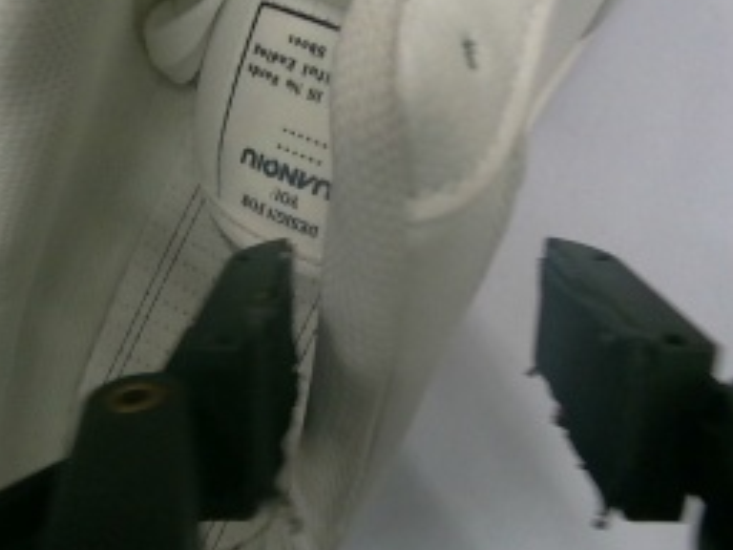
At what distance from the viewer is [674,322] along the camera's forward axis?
74 millimetres

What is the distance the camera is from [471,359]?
0.531 ft

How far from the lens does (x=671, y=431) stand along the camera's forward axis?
0.072 metres

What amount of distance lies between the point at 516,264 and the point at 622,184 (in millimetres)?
33

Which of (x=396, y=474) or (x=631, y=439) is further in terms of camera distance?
(x=396, y=474)

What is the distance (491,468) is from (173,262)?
0.322ft

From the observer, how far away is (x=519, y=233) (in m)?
0.161

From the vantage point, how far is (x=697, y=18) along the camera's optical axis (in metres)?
0.156

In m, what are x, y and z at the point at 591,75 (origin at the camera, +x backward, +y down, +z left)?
(-0.159, -0.052, -0.058)

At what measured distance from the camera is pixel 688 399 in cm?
7.0

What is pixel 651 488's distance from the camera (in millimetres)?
75

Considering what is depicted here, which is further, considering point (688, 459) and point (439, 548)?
point (439, 548)

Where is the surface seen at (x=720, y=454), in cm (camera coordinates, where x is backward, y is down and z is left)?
(-6.5, 1.9, -3.7)

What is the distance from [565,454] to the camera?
158 mm

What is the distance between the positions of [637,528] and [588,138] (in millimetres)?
98

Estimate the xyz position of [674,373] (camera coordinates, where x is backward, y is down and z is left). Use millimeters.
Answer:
(-69, 11, -34)

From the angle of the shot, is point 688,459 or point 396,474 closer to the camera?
point 688,459

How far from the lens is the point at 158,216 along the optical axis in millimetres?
165

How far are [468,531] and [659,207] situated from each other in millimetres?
95

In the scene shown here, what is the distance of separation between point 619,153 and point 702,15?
41mm
